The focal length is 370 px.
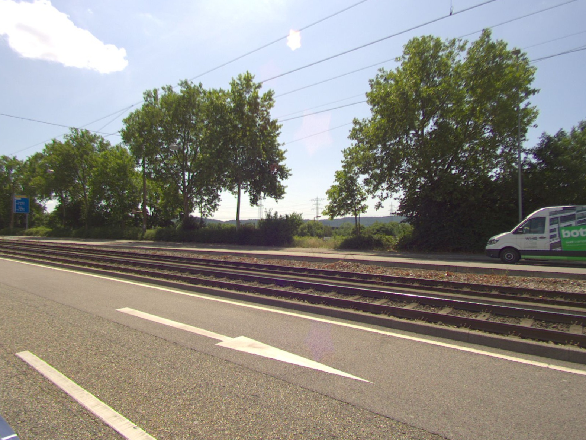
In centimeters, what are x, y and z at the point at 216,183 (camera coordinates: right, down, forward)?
(-848, -395, 4065)

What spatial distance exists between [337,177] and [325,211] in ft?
9.19

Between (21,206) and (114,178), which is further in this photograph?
(21,206)

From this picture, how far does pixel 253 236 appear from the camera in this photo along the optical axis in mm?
35162

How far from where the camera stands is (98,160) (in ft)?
167

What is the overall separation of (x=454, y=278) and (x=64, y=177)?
55432 mm

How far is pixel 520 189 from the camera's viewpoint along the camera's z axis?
2316 cm

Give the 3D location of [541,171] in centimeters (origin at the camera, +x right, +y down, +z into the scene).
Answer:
(1462, -279, 2274)

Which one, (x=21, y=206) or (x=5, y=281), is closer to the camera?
(x=5, y=281)

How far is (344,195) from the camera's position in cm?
3050

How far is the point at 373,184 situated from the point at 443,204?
4964 mm

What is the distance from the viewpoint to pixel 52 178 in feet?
167

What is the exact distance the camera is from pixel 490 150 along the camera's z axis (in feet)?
84.8

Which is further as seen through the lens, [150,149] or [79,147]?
[79,147]

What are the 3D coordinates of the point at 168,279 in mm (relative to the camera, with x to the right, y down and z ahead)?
(-3745, 1740, 10974)

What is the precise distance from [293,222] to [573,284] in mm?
25097

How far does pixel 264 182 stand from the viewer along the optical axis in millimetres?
34822

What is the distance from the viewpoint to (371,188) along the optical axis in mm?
28175

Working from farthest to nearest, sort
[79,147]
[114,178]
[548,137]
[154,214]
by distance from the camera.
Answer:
[154,214] → [79,147] → [114,178] → [548,137]

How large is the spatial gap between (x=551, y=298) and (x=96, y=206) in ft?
198

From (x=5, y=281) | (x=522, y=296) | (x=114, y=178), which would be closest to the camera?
(x=522, y=296)

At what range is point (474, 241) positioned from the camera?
24225 millimetres

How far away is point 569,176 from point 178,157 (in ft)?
128
